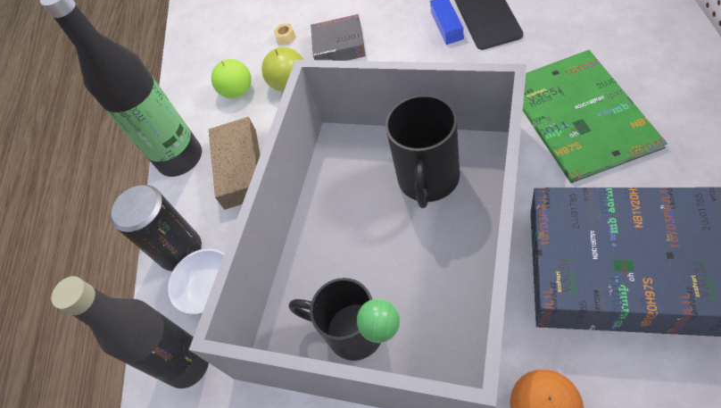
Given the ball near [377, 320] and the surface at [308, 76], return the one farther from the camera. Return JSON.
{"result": "surface at [308, 76]"}
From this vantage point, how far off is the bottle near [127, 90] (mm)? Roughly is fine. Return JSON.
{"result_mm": 683}
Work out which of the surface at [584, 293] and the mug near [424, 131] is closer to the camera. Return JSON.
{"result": "surface at [584, 293]"}
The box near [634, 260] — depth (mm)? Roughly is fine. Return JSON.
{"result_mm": 575}
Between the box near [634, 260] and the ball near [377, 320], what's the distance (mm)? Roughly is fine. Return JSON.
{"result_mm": 279}
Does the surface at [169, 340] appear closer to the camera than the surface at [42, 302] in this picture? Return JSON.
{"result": true}
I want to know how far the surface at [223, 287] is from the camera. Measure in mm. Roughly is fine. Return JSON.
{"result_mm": 580}
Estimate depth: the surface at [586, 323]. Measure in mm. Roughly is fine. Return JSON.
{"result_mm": 588}
